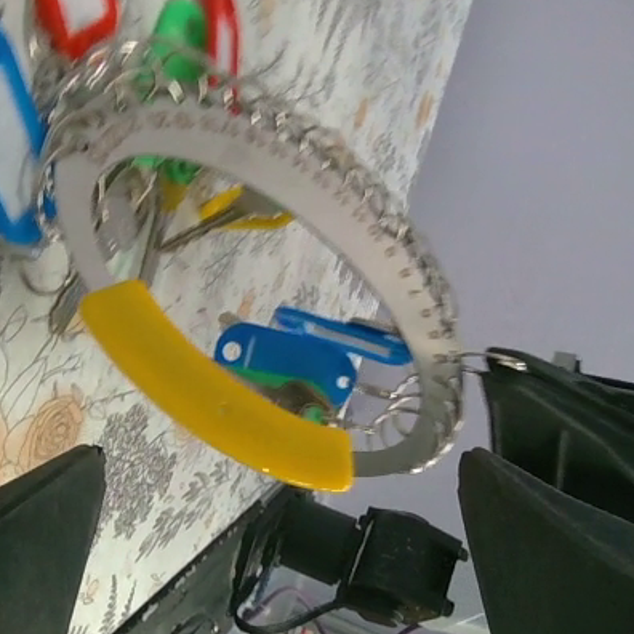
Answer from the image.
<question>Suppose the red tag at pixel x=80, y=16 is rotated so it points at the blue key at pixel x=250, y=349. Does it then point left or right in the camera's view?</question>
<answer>right</answer>
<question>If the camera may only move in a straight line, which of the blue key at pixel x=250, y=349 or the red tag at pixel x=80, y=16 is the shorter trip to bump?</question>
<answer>the red tag</answer>
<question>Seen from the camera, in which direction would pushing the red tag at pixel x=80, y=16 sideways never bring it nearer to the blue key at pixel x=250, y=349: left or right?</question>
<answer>left</answer>
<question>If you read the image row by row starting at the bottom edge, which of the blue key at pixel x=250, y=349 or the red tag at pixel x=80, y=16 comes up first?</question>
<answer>the blue key</answer>
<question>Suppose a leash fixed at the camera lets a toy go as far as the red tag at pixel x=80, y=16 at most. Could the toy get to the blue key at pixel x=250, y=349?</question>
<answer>no</answer>
